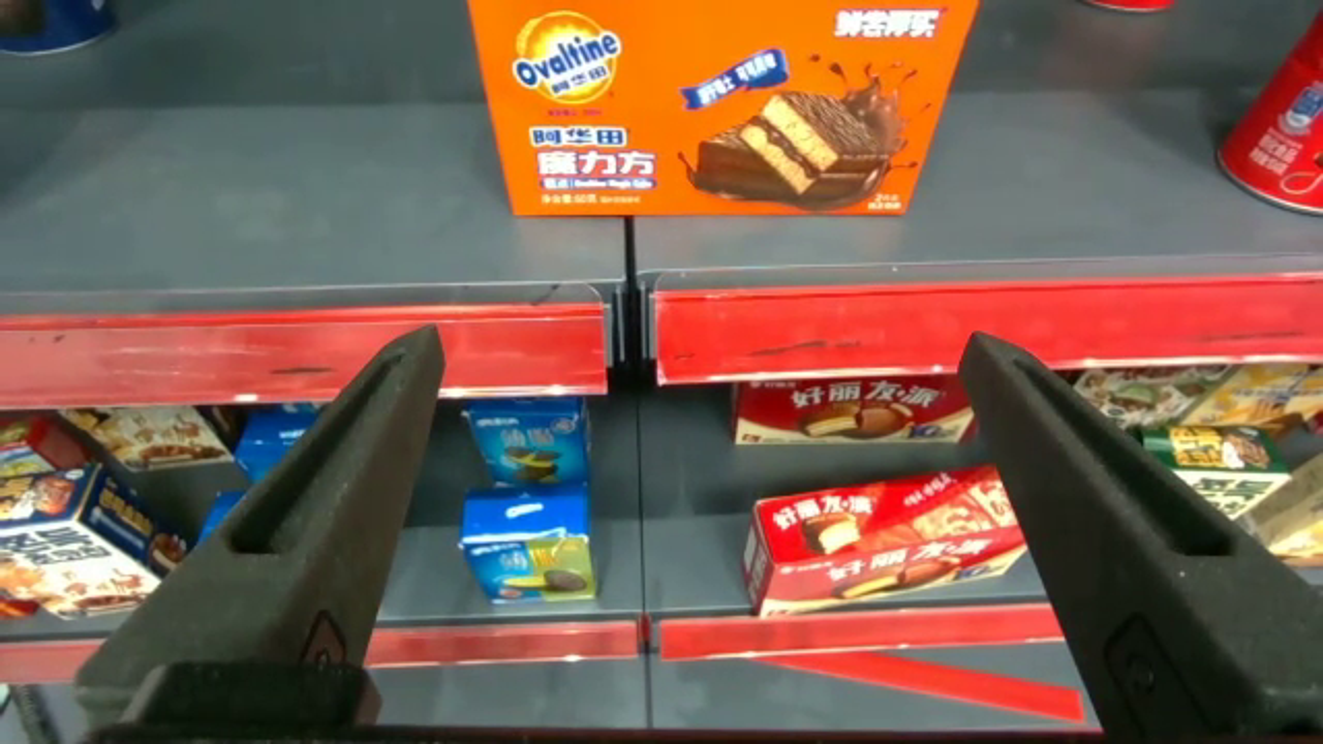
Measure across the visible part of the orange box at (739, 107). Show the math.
Actual size ≈ 17.6 cm
Edge pixels: (490, 107), (941, 107)
Size in pixels = 941 - 490 = 451 px
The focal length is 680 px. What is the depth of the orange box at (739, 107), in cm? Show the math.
Distance = focal length × actual size / size in pixels = 680 × 17.6 / 451 = 26.5 cm
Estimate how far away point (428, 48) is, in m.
0.377
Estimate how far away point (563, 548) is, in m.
0.527
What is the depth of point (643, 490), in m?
0.666
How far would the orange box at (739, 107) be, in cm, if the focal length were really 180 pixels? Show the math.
Distance = focal length × actual size / size in pixels = 180 × 17.6 / 451 = 7.0 cm
